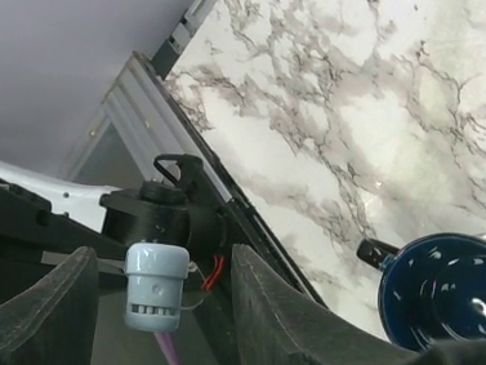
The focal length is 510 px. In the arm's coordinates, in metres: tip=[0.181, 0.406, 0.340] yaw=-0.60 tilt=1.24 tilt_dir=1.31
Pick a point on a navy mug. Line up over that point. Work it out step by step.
Navy mug: pixel (451, 285)
Spot straight below the gripper: (477, 282)
Gap right in the picture ≈ -0.016 m
Gap up in the picture ≈ -0.001 m
Picture right, in the arm's axes = (cos(yaw), sin(yaw)) = (cos(-0.60), sin(-0.60)) = (0.825, -0.565)
Picture up, in the arm's axes = (-sin(yaw), cos(yaw)) = (0.565, 0.825)
Move = gap right × picture right + gap up × picture up = -0.016 × (0.825, -0.565) + (-0.001) × (0.565, 0.825) = (-0.014, 0.008) m
Goal = tip + move = (0.181, 0.406) + (-0.014, 0.008) = (0.167, 0.414) m
Distance to move = √((-0.014)² + 0.008²) = 0.016 m
Lined up before the move (within 0.02 m)? 0.016 < 0.02, so yes
